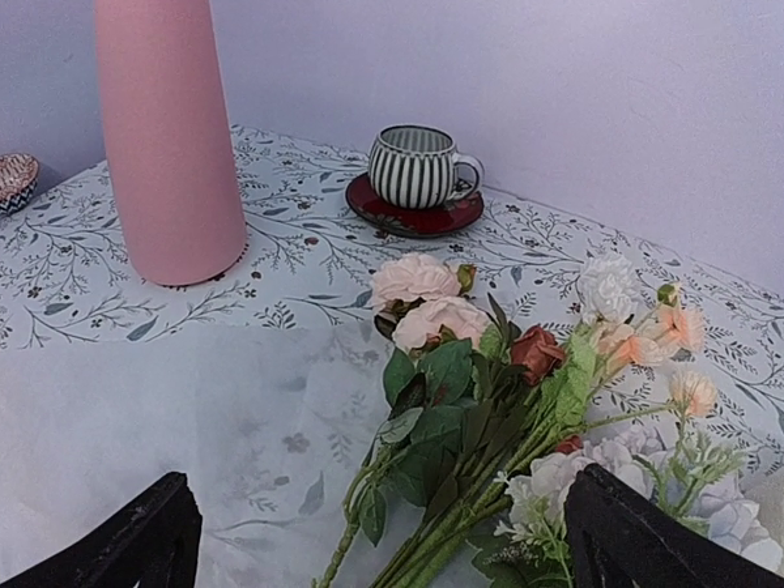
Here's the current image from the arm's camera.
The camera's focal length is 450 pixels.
Question: If the grey striped mug tows the pink vase behind it, which way is the pair heading in the image, right or left?
Answer: Right.

Question: Of the grey striped mug and the pink vase, how many sit further right in the photo than the pink vase: one or none?
Answer: One.

Question: When painting this scene from back to front, would the grey striped mug be painted after the pink vase?
Answer: No.

